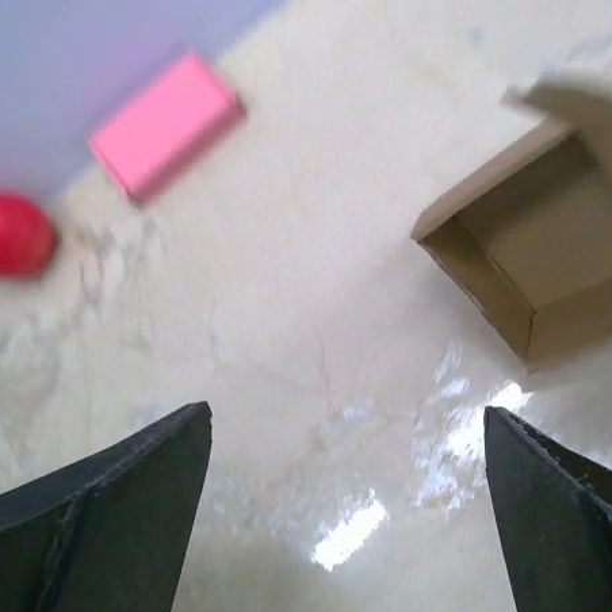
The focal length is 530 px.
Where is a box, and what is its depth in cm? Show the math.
Pixel: (180, 114)
Endpoints: (110, 175), (220, 79)
Size in the image = √((220 - 110)² + (175 - 79)²) = 146 px
Actual size ≈ 12.9 cm
Depth = focal length · actual size / size in the image = 530 · 12.9 / 146 = 46.8 cm
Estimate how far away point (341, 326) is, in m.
0.399
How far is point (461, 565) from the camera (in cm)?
33.7
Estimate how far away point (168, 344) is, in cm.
43.0
